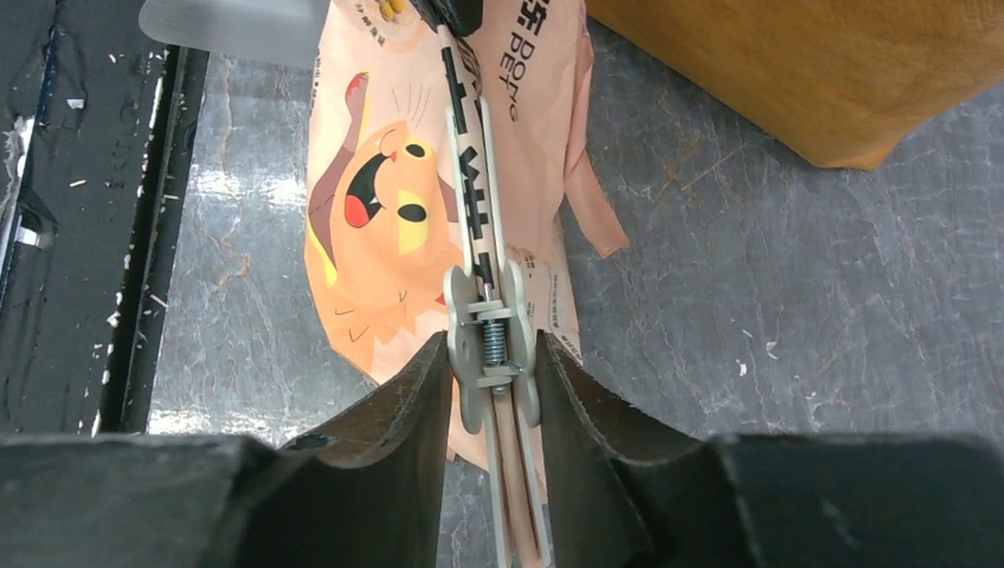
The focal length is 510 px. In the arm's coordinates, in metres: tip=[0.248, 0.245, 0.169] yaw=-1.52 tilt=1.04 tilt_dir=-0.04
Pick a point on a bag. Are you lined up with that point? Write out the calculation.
Bag: pixel (381, 251)
Where the gripper would land if lowered straight down: (492, 345)
Error right in the picture: about -0.038 m
Error up in the picture: about 0.040 m
Picture right, in the arm's axes = (cos(yaw), sin(yaw)) = (cos(-1.52), sin(-1.52)) = (0.051, -0.999)
Picture up, in the arm's axes = (-sin(yaw), cos(yaw)) = (0.999, 0.051)
Move = error right * picture right + error up * picture up = -0.038 * (0.051, -0.999) + 0.040 * (0.999, 0.051) = (0.038, 0.040) m
Target = tip + move = (0.248, 0.245) + (0.038, 0.040) = (0.286, 0.285) m
Length of the move = sqrt(0.038^2 + 0.040^2) = 0.055 m
Lined up (within 0.02 m)? 0.055 >= 0.02, so no
